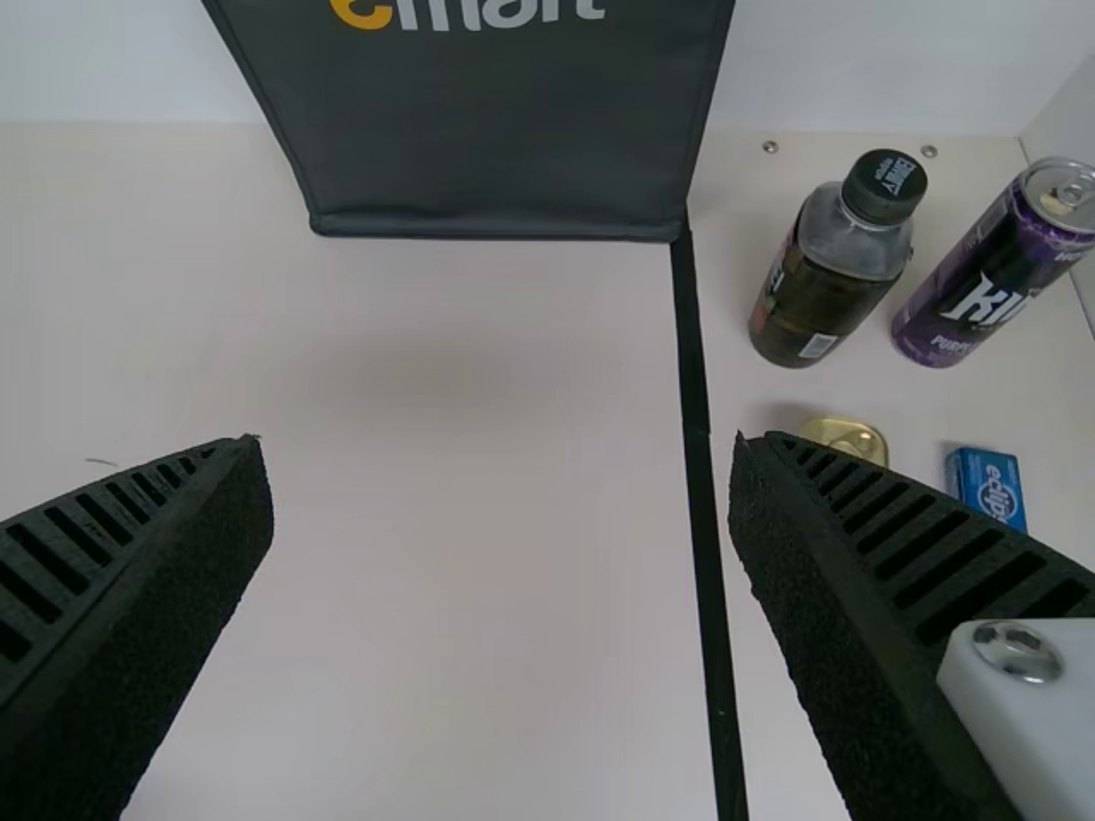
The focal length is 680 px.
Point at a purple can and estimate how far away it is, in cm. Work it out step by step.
Pixel: (1035, 231)
Endpoints: (970, 229), (1031, 299)
Span in pixels = √((1031 - 970)² + (299 - 229)²) = 93 px
Physical span ≈ 5.5 cm
Distance from the camera = focal length · physical span / span in pixels = 680 · 5.5 / 93 = 40.2 cm
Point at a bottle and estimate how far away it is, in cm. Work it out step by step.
Pixel: (846, 252)
Endpoints: (788, 233), (892, 285)
Span in pixels = √((892 - 788)² + (285 - 233)²) = 116 px
Physical span ≈ 6.8 cm
Distance from the camera = focal length · physical span / span in pixels = 680 · 6.8 / 116 = 39.9 cm
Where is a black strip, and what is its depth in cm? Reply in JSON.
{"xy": [686, 315], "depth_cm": 51.7}
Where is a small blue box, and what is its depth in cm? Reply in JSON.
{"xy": [982, 478], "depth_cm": 43.3}
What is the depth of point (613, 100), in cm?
43.1
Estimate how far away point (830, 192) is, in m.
0.391
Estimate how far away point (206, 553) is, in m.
0.090
